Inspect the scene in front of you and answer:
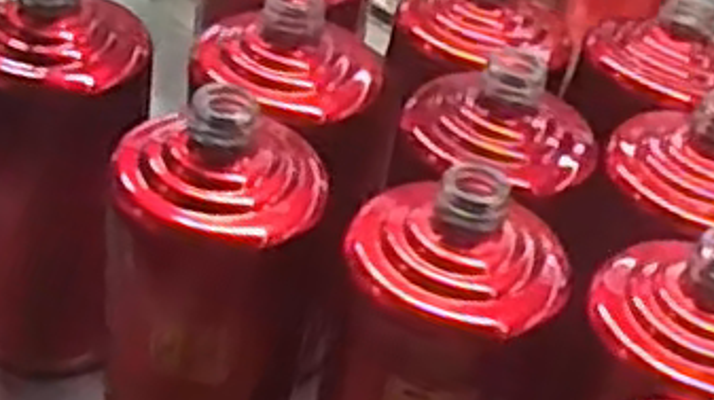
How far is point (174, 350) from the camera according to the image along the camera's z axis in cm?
47.7

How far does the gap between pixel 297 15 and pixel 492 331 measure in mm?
162

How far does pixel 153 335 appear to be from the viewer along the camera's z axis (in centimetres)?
47.3

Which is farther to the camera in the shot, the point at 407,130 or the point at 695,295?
the point at 407,130

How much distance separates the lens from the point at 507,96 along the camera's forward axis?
0.509 metres

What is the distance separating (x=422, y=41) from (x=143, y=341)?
0.198 metres

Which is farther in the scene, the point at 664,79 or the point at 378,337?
the point at 664,79

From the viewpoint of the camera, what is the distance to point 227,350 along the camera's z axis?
18.94 inches

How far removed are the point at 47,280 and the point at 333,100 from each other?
16.4 centimetres

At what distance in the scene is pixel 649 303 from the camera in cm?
44.2

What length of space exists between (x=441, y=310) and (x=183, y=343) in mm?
103

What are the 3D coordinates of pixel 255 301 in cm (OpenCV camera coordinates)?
(-3.9, 3.9, 47.5)

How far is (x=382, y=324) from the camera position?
0.440 meters

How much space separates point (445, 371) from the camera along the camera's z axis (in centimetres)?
43.5

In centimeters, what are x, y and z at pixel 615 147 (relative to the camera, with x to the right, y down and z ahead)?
(10.8, -2.2, 52.3)

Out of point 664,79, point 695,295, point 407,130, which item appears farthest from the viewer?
point 664,79

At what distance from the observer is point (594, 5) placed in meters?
0.789

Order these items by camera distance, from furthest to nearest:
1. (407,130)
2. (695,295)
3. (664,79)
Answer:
(664,79) > (407,130) > (695,295)

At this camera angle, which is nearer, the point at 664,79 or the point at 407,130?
the point at 407,130

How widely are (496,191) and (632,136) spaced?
0.115 metres

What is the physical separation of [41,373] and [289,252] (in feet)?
0.631

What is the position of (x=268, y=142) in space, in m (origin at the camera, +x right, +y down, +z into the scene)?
(-0.033, -0.021, 0.471)

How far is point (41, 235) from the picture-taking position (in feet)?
1.872
